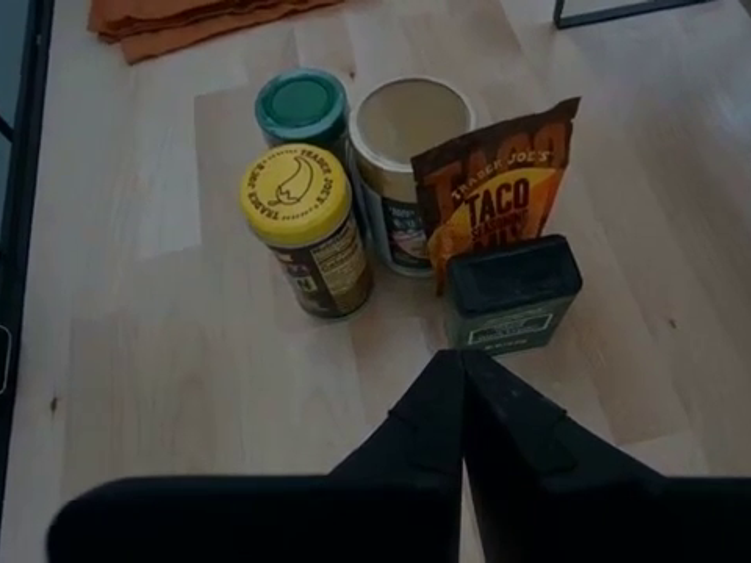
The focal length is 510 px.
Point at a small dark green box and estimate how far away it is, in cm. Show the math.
Pixel: (513, 283)
Opposite edges: (450, 311), (581, 283)
Apparent span = sqrt((581 - 450)**2 + (311 - 283)**2) = 134 px
Physical span ~ 6.2 cm
Depth = focal length * physical span / apparent span = 510 * 6.2 / 134 = 23.6 cm
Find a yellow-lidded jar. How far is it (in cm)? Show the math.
Pixel: (294, 185)
Opposite edges: (269, 248), (350, 215)
Apparent span = sqrt((350 - 269)**2 + (248 - 215)**2) = 87 px
Physical span ~ 3.9 cm
Depth = focal length * physical span / apparent span = 510 * 3.9 / 87 = 22.9 cm
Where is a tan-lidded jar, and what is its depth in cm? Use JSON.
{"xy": [413, 111], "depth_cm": 23.8}
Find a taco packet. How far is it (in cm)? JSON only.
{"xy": [490, 174], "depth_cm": 23.6}
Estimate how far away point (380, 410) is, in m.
0.291
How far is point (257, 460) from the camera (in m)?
0.282
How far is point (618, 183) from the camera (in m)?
0.346
